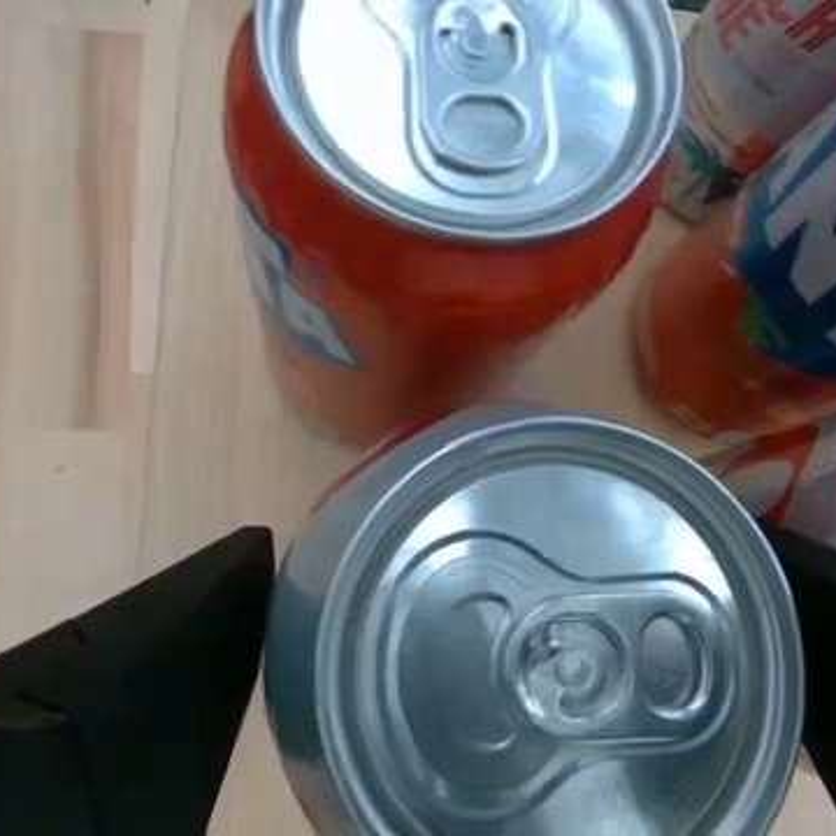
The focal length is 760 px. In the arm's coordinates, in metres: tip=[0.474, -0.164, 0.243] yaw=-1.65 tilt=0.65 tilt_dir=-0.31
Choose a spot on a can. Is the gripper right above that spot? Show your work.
Can: pixel (535, 628)
Where the gripper would land: (518, 551)
Offset right in the picture ≈ -0.006 m (measured in the arm's xy plane; from this camera angle, the point appears right of the landing spot)
Offset up in the picture ≈ -0.012 m
Picture right, in the arm's axes = (cos(yaw), sin(yaw)) = (cos(-1.65), sin(-1.65)) = (-0.079, -0.997)
Picture up, in the arm's axes = (-sin(yaw), cos(yaw)) = (0.997, -0.079)
Move = offset right × picture right + offset up × picture up = -0.006 × (-0.079, -0.997) + (-0.012) × (0.997, -0.079) = (-0.011, 0.007) m
New position = tip + move = (0.474, -0.164) + (-0.011, 0.007) = (0.463, -0.157) m
Length of the move = √((-0.011)² + 0.007²) = 0.013 m
Lined up (within 0.02 m)? 0.013 < 0.02, so yes
